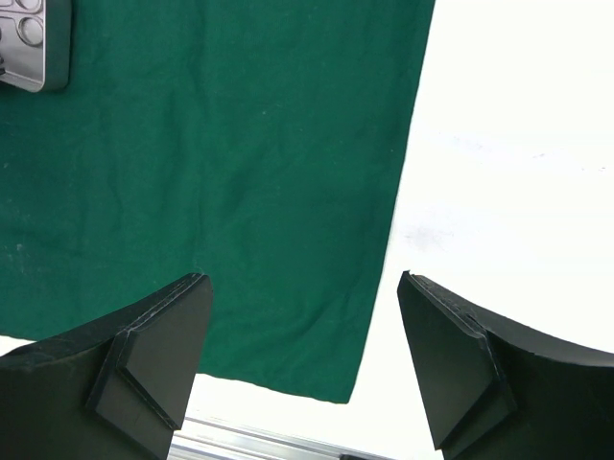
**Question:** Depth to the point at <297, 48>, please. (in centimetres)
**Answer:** 31.4

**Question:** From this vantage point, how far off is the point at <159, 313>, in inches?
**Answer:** 4.2

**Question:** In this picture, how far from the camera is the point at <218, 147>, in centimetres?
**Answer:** 34.5

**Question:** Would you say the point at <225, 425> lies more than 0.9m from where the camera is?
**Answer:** no

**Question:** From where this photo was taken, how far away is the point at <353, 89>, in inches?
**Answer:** 12.5

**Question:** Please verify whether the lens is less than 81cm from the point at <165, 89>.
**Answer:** yes

